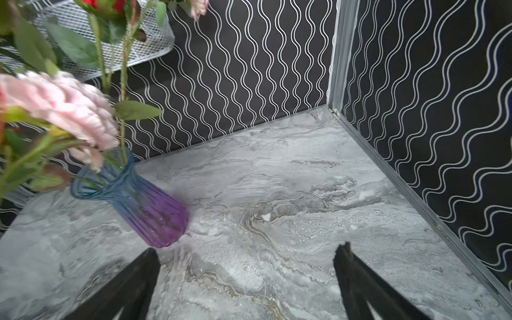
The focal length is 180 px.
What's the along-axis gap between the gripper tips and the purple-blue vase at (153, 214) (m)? Roughly 0.219 meters ahead of the tips.
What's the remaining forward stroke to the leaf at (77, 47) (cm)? 15.5 centimeters or so.
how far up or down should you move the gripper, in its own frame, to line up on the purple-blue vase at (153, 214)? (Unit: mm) Go 176 millimeters down.
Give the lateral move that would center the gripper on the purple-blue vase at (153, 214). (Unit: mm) Looks like 199 millimeters left.
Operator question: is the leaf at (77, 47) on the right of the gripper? Nope.
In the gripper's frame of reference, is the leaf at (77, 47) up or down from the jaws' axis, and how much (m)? Move the gripper 0.101 meters up.
